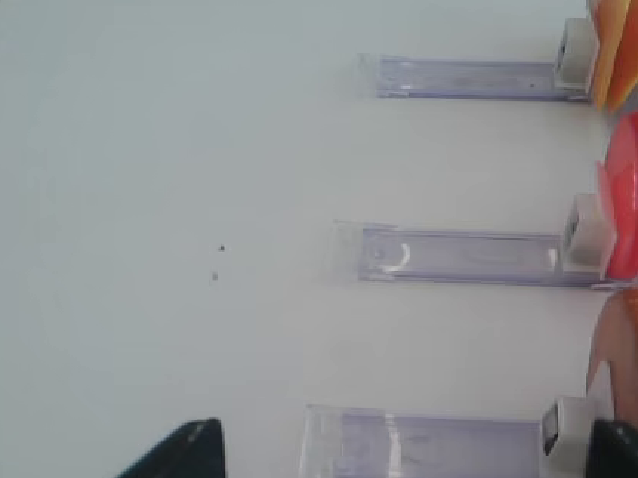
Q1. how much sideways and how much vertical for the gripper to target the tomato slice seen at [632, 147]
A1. Right 10.8 cm, up 0.6 cm

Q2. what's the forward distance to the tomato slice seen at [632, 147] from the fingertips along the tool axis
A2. Approximately 23.1 cm

